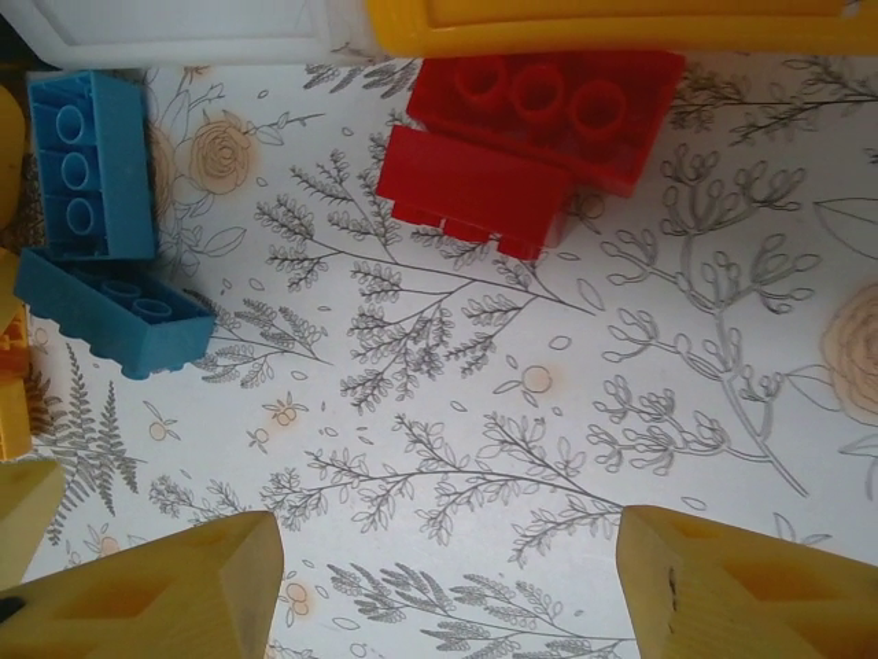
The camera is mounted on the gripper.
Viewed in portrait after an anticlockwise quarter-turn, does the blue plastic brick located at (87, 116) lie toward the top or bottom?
bottom
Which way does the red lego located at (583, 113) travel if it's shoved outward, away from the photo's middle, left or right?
right
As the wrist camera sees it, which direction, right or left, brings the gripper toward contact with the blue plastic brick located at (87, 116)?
left
